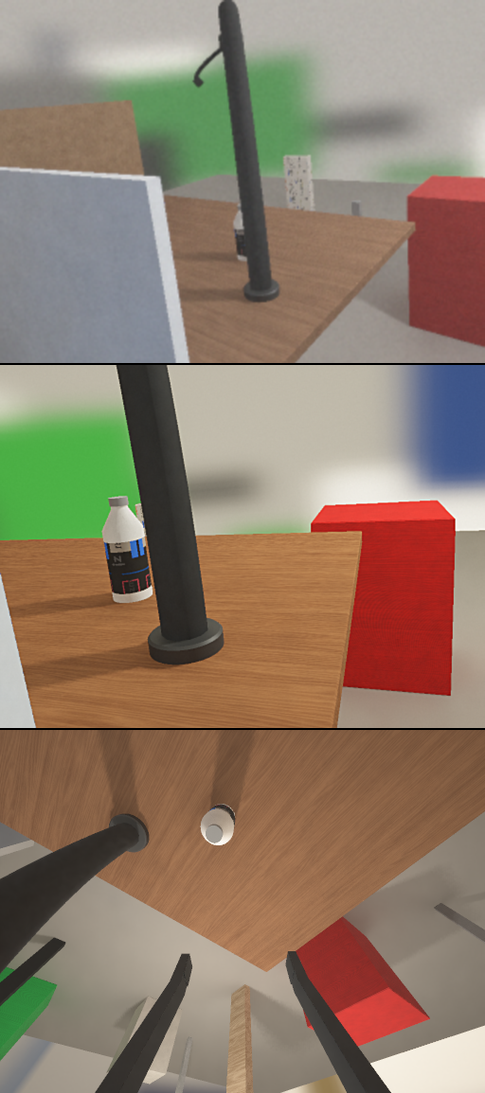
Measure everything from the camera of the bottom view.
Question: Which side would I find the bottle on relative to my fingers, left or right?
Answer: Left

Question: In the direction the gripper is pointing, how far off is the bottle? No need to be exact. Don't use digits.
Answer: Thirty centimetres

